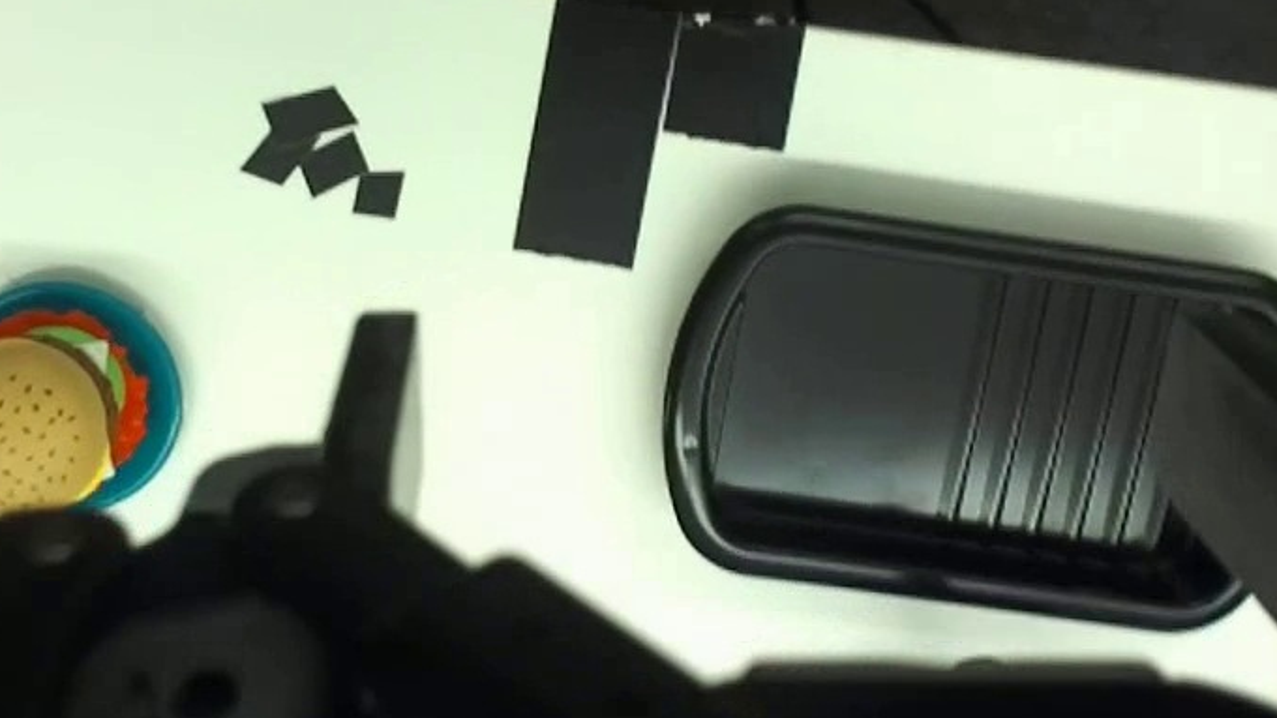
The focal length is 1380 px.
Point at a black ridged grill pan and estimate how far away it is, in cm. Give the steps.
Location: (923, 385)
Opposite edges: (961, 602), (1011, 236)
Apparent size = √((1011 - 961)² + (602 - 236)²) = 369 px
Actual size ≈ 15.1 cm
Distance from the camera = focal length × actual size / apparent size = 1380 × 15.1 / 369 = 56.5 cm
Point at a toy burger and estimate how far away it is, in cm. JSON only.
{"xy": [27, 426], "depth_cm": 51.1}
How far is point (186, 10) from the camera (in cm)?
55.1
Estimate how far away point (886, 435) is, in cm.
56.6
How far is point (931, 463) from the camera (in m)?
0.568
